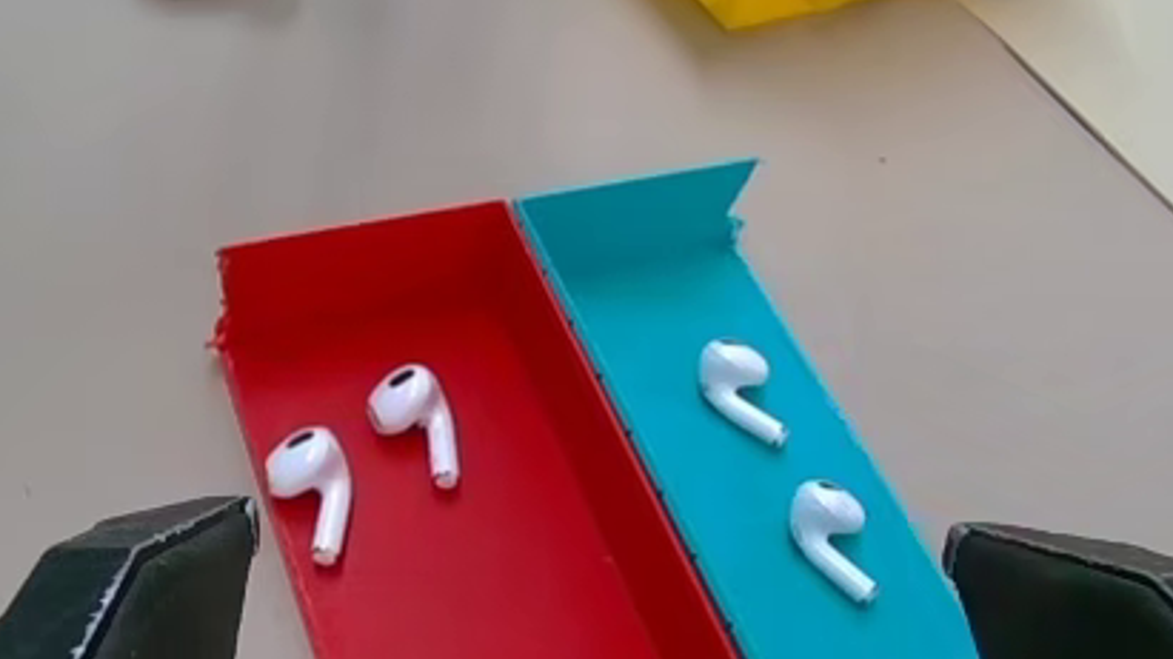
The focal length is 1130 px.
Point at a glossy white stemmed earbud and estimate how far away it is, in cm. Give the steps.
Position in the image: (823, 512)
Edge pixels: (821, 479), (837, 586)
Span in the image = √((837 − 821)² + (586 − 479)²) = 108 px
Physical span ≈ 2.6 cm
Distance from the camera = focal length × physical span ÷ span in the image = 1130 × 2.6 ÷ 108 = 27.2 cm
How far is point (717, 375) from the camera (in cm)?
29.5
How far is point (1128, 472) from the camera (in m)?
0.304
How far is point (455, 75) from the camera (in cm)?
35.9
